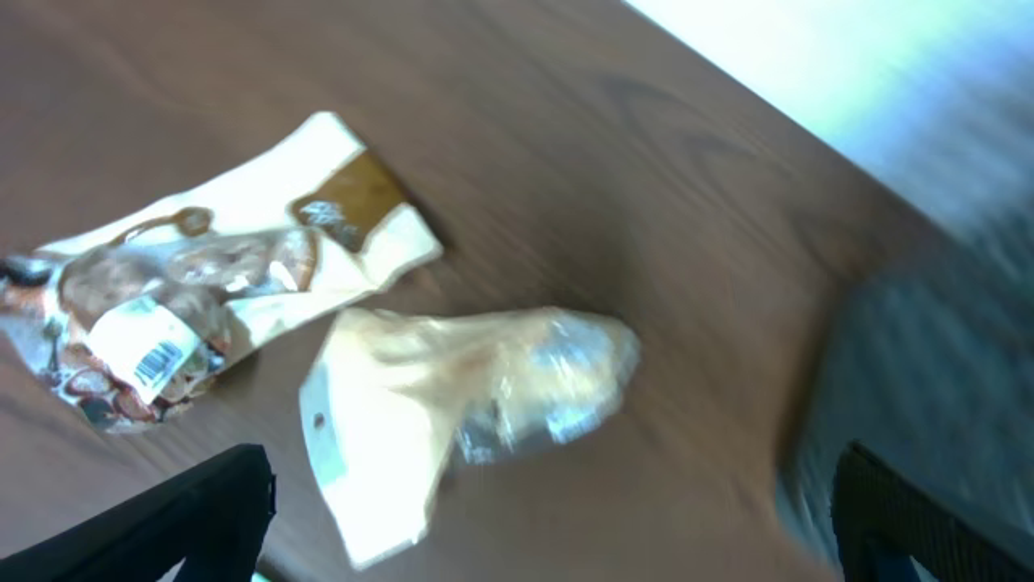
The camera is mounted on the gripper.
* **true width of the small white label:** 45 mm
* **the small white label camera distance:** 259 mm
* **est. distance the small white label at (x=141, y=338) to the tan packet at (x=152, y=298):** 25 mm
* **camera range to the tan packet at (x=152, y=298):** 274 mm
